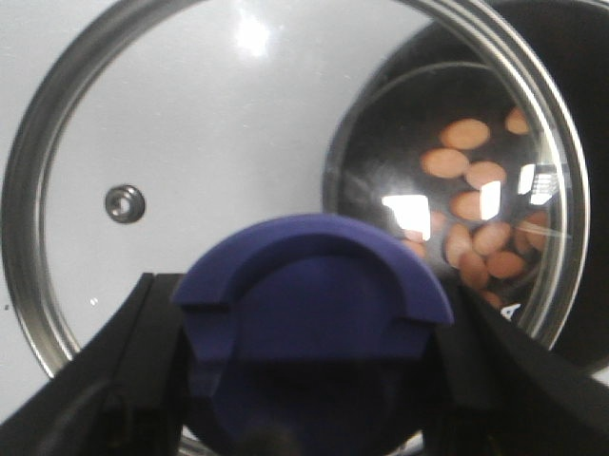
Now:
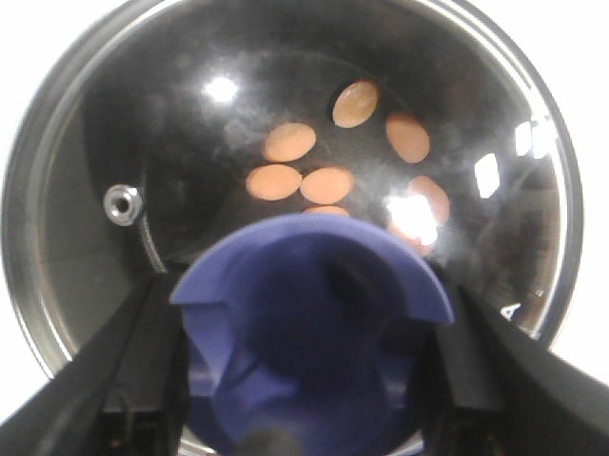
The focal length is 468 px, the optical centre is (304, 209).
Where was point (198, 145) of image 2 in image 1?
[399, 121]
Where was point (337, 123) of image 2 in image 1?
[506, 129]
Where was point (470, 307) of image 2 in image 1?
on the gripper
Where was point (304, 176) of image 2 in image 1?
[470, 164]
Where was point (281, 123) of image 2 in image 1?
[464, 120]
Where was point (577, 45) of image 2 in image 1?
out of view
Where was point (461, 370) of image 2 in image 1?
on the gripper
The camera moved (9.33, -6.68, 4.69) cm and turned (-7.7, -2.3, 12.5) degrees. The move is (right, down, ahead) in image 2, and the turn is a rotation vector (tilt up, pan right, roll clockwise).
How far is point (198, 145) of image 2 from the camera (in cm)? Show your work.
Match in image 1: (399, 121)
Lens distortion: small
With the camera's turn undone = (399, 121) rotated by (7.7, 2.3, -12.5) degrees = (393, 31)
Parallax in x = 393 - 198 = 195 px
Pixels from centre = 393 - 304 = 89 px
Depth = (focal length * move right - pixels from centre * move ahead) / parallax = (468 * 9.33 - 89 * 4.69) / 195 = (4366.44 - 417.41) / 195 = 3949.03 / 195 = 20.3 cm
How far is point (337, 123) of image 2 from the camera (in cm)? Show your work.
Match in image 1: (506, 129)
Lens distortion: small
With the camera's turn undone = (506, 129) rotated by (7.7, 2.3, -12.5) degrees = (507, 14)
Parallax in x = 507 - 337 = 170 px
Pixels from centre = 507 - 304 = 203 px
Depth = (focal length * move right - pixels from centre * move ahead) / parallax = (468 * 9.33 - 203 * 4.69) / 170 = (4366.44 - 952.07) / 170 = 3414.37 / 170 = 20.1 cm
